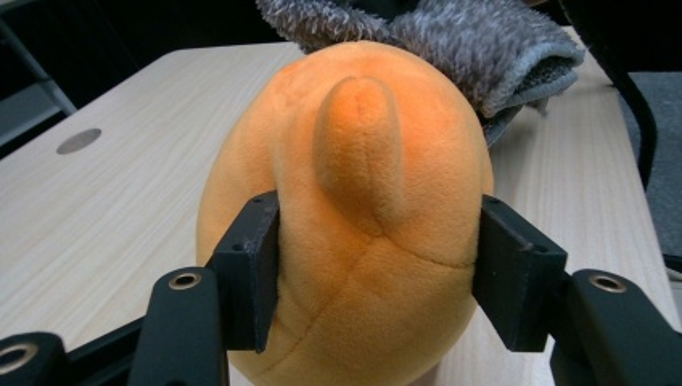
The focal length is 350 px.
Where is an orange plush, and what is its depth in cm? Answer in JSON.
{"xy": [356, 134], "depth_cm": 7.4}
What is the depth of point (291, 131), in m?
0.088
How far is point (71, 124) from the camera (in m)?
0.436
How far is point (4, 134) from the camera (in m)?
1.567
